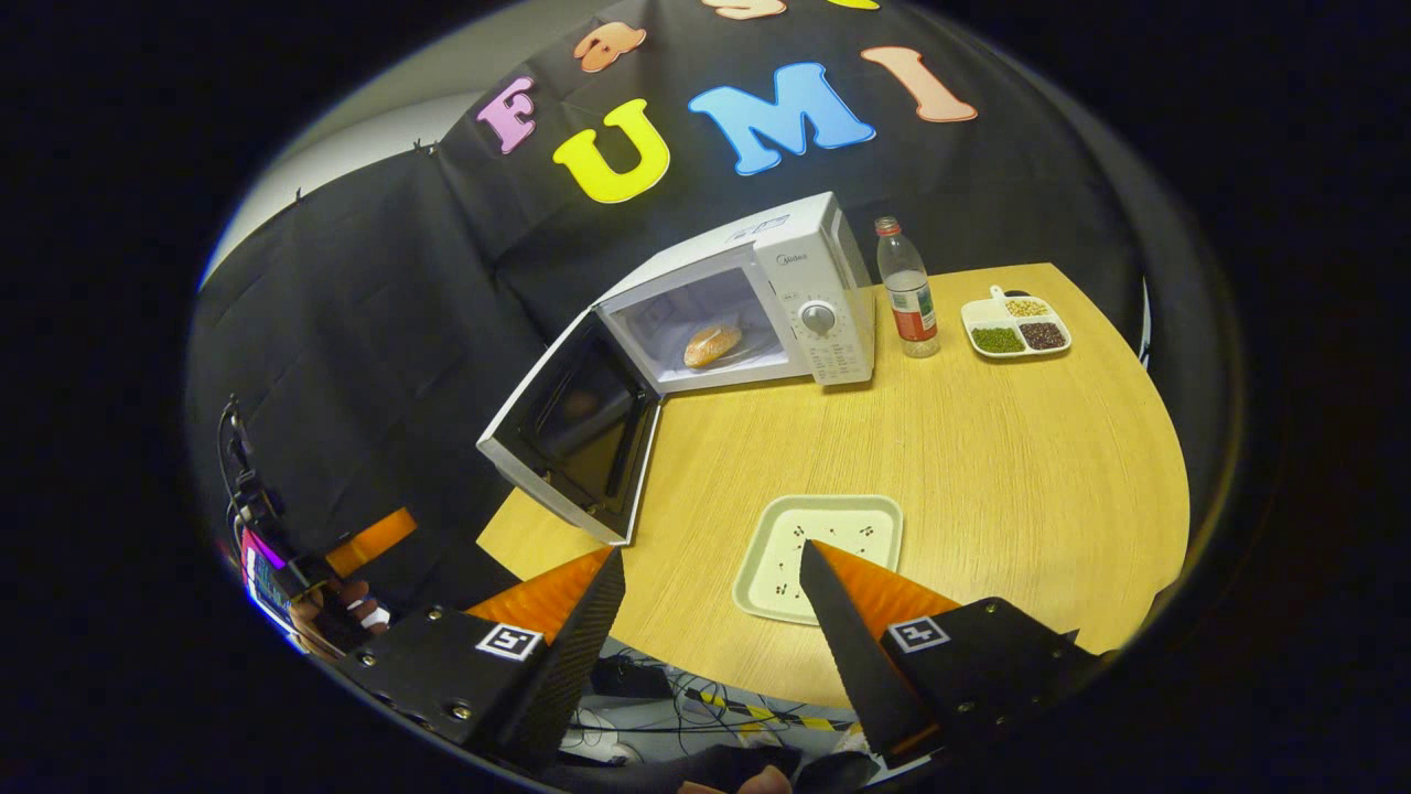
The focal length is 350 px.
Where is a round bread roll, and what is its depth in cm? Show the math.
Position in the image: (712, 344)
Edge pixels: (683, 359), (738, 329)
Size in the image = √((738 − 683)² + (359 − 329)²) = 63 px
True size ≈ 10.7 cm
Depth = focal length × true size ÷ size in the image = 350 × 10.7 ÷ 63 = 59.4 cm
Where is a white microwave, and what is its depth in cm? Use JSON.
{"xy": [821, 281], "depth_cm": 35.2}
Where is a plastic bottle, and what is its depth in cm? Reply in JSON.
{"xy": [906, 289], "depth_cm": 36.4}
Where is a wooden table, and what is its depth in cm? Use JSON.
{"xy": [992, 463], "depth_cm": 25.3}
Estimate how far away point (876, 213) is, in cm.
61.1
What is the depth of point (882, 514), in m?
0.282
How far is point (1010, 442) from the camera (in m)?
0.254
